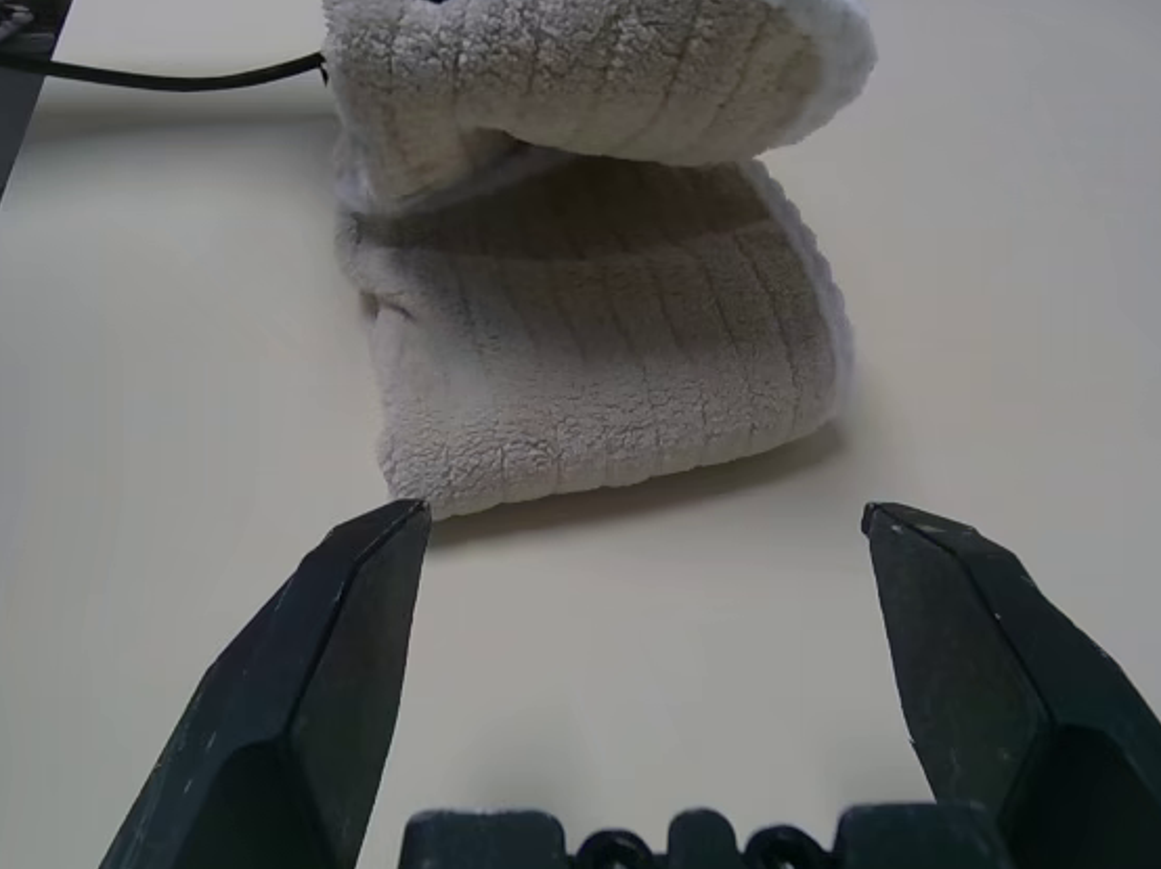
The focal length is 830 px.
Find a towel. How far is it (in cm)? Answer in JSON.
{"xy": [606, 304], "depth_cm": 24.3}
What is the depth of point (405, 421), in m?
0.222
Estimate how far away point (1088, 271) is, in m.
0.336
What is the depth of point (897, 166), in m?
0.379
